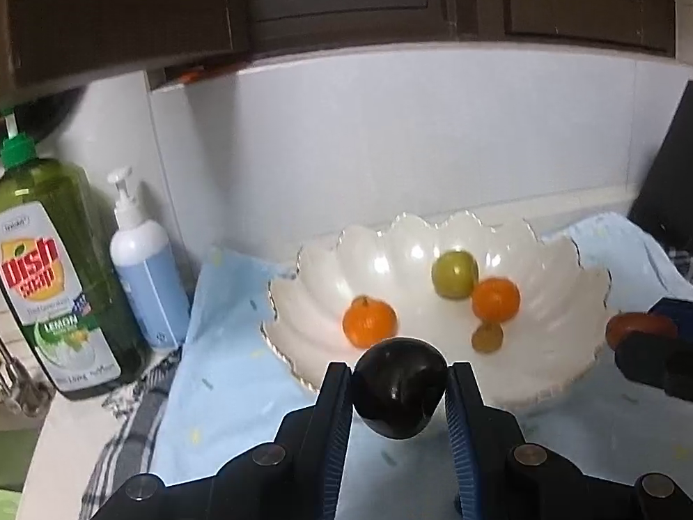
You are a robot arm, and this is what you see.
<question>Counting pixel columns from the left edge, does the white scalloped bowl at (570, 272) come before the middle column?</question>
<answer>no</answer>
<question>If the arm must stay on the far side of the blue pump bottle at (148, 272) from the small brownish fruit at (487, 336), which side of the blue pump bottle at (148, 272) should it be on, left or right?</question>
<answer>left</answer>
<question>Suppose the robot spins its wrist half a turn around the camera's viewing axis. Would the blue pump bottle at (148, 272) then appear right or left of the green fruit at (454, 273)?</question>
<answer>right</answer>
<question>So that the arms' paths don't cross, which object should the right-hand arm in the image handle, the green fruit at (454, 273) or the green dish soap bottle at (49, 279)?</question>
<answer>the green fruit</answer>
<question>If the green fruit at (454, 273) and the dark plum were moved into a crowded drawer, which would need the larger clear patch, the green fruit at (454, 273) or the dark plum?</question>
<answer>the green fruit</answer>
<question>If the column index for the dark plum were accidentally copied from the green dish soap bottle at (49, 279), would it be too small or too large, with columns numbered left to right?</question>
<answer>too small</answer>
